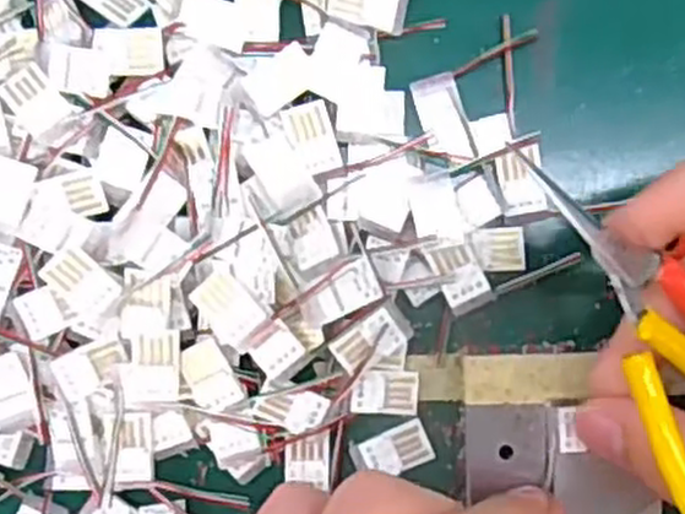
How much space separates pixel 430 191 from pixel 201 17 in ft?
0.24

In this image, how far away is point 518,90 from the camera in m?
0.24

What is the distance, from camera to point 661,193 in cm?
18.9

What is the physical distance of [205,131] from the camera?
9.12 inches

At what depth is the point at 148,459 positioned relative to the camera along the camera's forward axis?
0.23 metres

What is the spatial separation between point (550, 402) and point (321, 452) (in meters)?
0.06

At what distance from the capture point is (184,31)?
0.23 m

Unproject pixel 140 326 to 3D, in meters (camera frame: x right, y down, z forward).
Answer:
(-0.049, 0.017, 0.228)

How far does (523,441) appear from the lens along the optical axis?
0.23 metres

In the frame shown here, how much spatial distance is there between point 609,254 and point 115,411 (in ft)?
0.42

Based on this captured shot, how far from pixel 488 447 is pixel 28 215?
0.415ft

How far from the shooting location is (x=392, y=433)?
236mm

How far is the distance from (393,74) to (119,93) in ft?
0.23

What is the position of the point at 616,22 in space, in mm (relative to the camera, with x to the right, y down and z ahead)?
(72, -61, 237)

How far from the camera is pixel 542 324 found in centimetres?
23.6

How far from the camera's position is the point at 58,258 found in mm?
226

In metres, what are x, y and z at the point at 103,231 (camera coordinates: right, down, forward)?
(-0.059, -0.006, 0.230)

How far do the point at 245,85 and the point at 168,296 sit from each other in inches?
2.21
